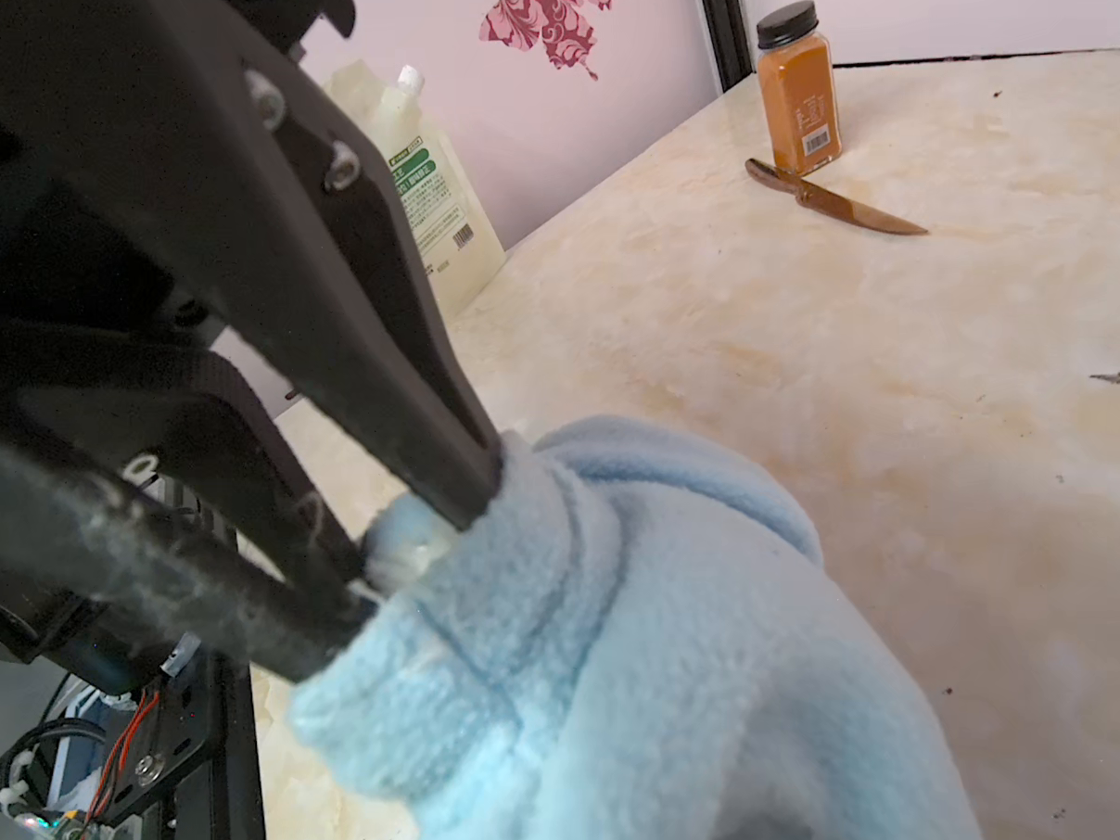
[request] open gripper how much for the spice jar @ <791, 42>?
[reply] around 5.2 centimeters
